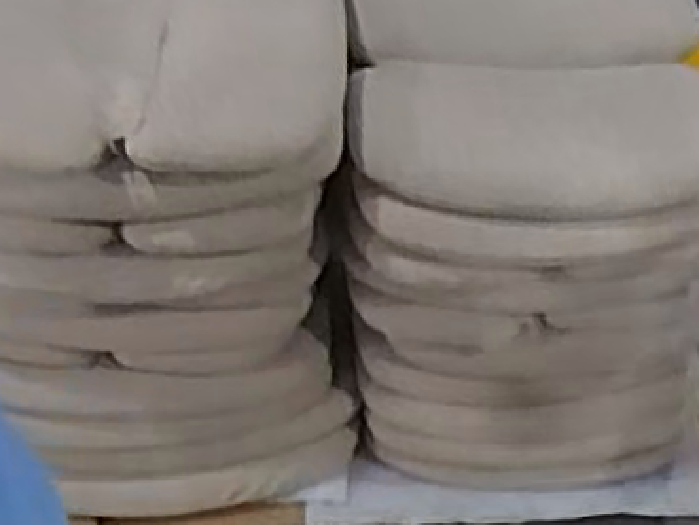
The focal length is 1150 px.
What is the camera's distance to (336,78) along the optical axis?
3.901 ft

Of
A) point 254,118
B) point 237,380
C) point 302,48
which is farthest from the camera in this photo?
point 237,380

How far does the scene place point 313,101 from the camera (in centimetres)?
115.4

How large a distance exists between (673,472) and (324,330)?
0.524 meters

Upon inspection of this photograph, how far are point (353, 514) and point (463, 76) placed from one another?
589 mm

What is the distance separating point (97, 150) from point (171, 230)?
0.383ft

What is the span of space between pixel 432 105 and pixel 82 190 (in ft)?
1.316

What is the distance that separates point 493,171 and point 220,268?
1.022 ft

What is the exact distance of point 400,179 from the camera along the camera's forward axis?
1.247m

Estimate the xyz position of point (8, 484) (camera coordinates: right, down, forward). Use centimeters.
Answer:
(-10.2, 6.6, 35.8)

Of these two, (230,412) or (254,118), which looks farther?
(230,412)

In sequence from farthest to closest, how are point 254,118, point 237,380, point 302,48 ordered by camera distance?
point 237,380 → point 302,48 → point 254,118

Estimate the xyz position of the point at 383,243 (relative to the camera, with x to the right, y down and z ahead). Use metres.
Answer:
(0.038, -0.021, 1.265)

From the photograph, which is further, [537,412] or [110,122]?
[537,412]

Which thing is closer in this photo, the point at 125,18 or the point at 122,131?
the point at 122,131

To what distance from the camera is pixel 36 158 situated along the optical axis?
1141 millimetres

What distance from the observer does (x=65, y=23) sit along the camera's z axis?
4.244 ft

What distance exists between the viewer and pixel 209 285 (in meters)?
1.266

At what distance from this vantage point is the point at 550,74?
1338 mm

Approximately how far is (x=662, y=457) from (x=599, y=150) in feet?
1.665

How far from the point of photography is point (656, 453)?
60.35 inches

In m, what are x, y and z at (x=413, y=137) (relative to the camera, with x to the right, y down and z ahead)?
(0.071, -0.139, 1.274)

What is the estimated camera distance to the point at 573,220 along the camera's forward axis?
4.020ft
